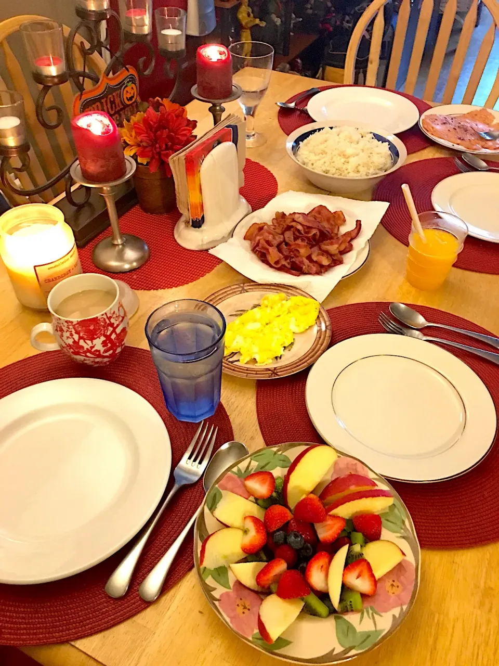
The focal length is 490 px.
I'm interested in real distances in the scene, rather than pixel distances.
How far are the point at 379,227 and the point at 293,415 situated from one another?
0.63 metres

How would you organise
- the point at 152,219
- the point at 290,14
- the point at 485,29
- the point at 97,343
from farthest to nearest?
the point at 485,29, the point at 290,14, the point at 152,219, the point at 97,343

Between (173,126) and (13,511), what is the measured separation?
0.84m

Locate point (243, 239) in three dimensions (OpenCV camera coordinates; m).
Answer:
(-0.01, -0.22, 1.13)

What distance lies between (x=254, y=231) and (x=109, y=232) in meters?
0.35

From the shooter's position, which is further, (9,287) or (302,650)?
(9,287)

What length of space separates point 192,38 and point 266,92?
1.44m

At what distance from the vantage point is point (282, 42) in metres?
3.25

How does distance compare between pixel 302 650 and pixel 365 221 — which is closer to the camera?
pixel 302 650

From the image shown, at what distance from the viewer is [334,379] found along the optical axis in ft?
2.78

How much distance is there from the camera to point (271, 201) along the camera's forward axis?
1229 mm

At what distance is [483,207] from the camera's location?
4.11 feet

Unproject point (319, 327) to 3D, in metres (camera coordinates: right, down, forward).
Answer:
(0.13, -0.01, 0.94)

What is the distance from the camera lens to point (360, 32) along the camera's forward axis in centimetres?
186

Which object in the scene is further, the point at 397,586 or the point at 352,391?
the point at 352,391

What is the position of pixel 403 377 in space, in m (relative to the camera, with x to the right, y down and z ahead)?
(0.27, 0.08, 0.86)

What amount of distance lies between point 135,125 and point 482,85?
15.1 feet

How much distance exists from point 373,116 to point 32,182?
1.17 m

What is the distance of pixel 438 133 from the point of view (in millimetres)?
1494

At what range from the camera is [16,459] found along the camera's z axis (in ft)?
2.42

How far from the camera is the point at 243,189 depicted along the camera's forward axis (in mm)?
1332

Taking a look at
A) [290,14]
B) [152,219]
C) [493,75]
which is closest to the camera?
[152,219]

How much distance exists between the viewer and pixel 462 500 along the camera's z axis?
71 centimetres
